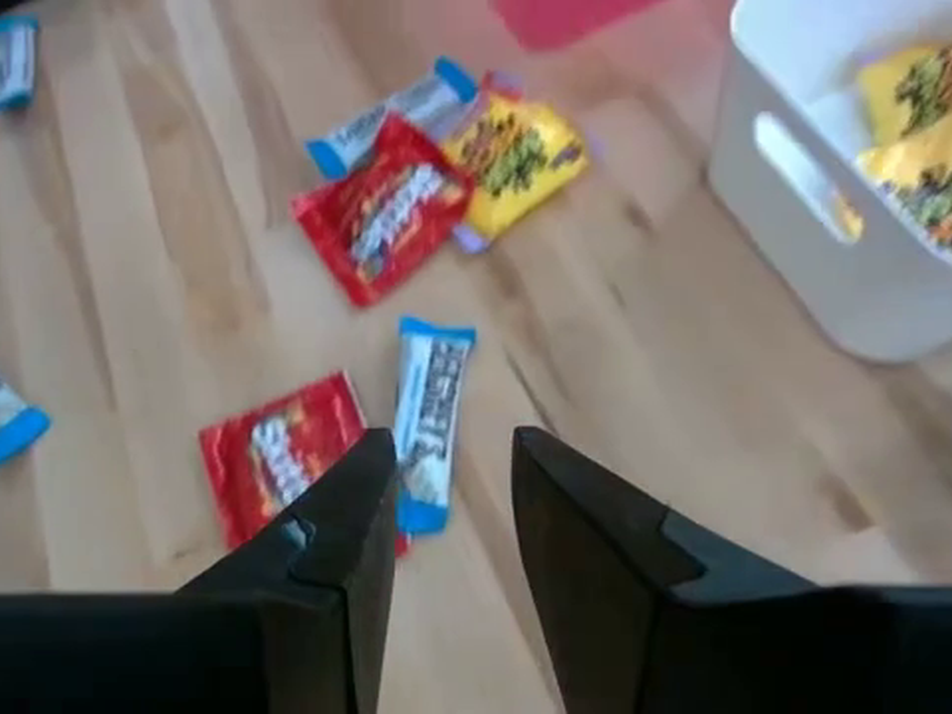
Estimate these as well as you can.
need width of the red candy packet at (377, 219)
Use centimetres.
Probably around 7.6 cm.
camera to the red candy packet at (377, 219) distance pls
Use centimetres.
30.4 cm or so.
